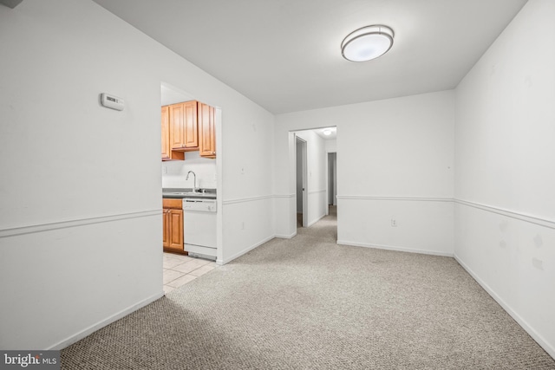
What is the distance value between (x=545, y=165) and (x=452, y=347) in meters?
1.35

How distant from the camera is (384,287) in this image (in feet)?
7.77

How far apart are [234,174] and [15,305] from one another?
2354mm

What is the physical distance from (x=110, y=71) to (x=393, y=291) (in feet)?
10.5

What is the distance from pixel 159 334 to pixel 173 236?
80.5 inches

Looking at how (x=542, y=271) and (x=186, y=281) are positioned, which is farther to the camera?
(x=186, y=281)

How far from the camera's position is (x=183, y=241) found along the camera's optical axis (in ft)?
11.2

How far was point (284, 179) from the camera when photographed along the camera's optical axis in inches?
173

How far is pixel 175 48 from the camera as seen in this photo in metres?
2.27

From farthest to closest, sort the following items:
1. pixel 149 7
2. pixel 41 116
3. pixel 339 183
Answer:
pixel 339 183, pixel 149 7, pixel 41 116

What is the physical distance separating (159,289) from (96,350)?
27.1 inches

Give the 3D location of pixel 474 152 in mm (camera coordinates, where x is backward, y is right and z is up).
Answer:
(-2602, 2285, 382)

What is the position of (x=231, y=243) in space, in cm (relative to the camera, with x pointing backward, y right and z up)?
(-321, -66, -83)

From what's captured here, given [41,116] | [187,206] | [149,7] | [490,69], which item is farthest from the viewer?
[187,206]

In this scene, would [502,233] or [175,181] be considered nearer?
[502,233]

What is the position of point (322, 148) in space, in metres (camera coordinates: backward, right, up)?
(-7.09, 1.41, 1.15)

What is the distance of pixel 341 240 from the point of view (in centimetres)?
404

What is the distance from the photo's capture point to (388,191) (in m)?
3.71

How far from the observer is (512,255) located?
1.85 m

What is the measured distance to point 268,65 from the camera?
2.60 m

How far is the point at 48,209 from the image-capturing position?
143 cm

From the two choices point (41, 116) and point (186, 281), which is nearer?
point (41, 116)

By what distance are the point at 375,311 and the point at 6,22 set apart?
318cm
